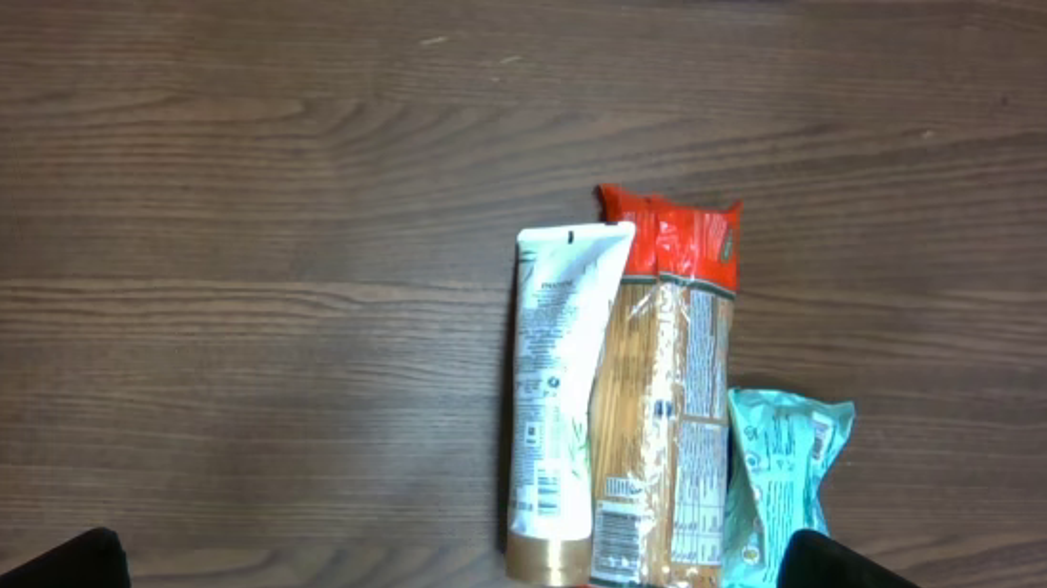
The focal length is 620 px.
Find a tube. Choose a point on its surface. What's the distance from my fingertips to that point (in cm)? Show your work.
Where the fingertips would meet: pixel (436, 565), depth ≈ 9.5 cm
Tube: pixel (573, 256), depth ≈ 37.3 cm
Ahead = object depth - fingertip depth = 37.3 - 9.5 = 27.8 cm
Right of the fingertips ≈ 7.9 cm
Down from the fingertips ≈ -8.7 cm
Distance = sqrt(ahead^2 + right^2 + down^2) = sqrt(27.8^2 + 7.9^2 + (-8.7)^2) = 30.2 cm
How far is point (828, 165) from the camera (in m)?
0.43
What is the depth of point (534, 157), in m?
0.41
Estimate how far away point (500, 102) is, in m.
0.41
